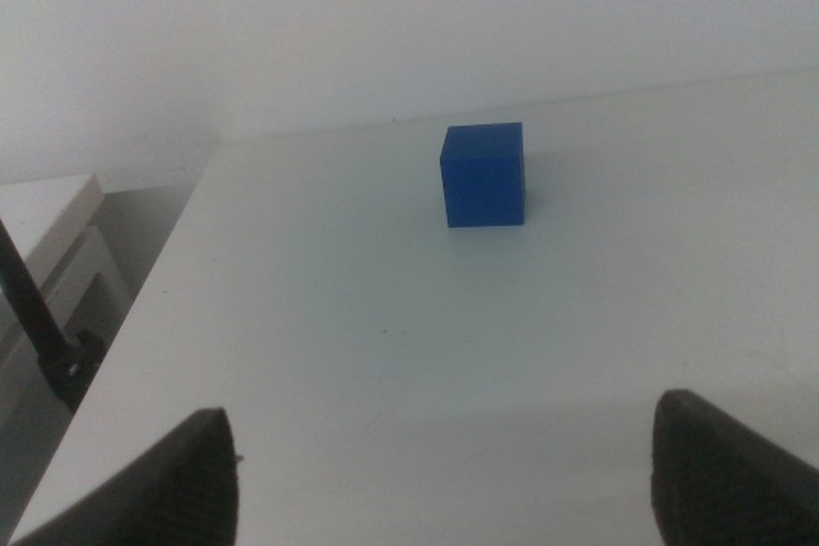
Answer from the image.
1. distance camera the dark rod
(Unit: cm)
42.3
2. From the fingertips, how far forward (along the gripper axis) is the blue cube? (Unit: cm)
29.9
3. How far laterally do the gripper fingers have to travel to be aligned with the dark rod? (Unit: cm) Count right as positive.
-24.8
